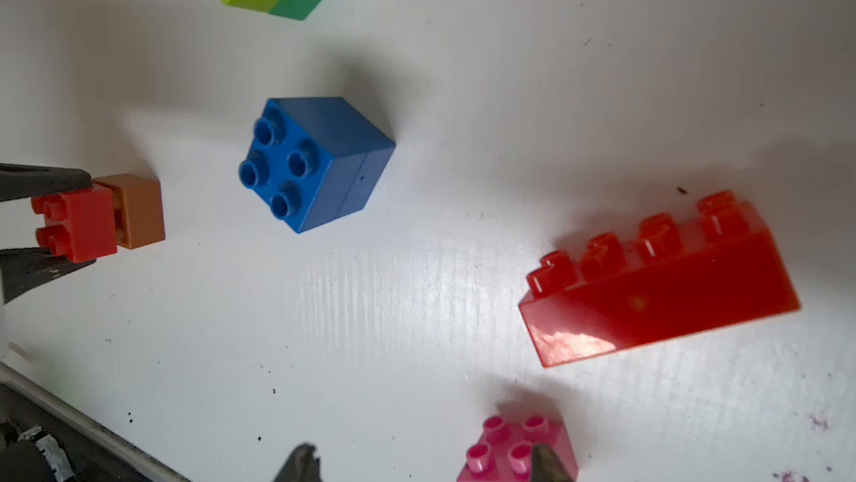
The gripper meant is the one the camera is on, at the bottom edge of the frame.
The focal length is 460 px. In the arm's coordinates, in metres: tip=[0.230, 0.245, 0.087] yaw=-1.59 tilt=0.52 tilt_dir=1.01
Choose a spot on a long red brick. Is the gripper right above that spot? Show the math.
Long red brick: pixel (661, 302)
Where the gripper would land: (526, 324)
Gap right in the picture ≈ 0.042 m
Gap up in the picture ≈ 0.026 m
Picture right, in the arm's axes = (cos(yaw), sin(yaw)) = (cos(-1.59), sin(-1.59)) = (-0.019, -1.000)
Picture up, in the arm's axes = (-sin(yaw), cos(yaw)) = (1.000, -0.019)
Move = gap right · picture right + gap up · picture up = 0.042 · (-0.019, -1.000) + 0.026 · (1.000, -0.019) = (0.025, -0.042) m
Target = tip + move = (0.230, 0.245) + (0.025, -0.042) = (0.255, 0.203) m
Length of the move = √(0.025² + (-0.042)²) = 0.049 m
Lined up (within 0.02 m)? 0.049 ≥ 0.02, so no
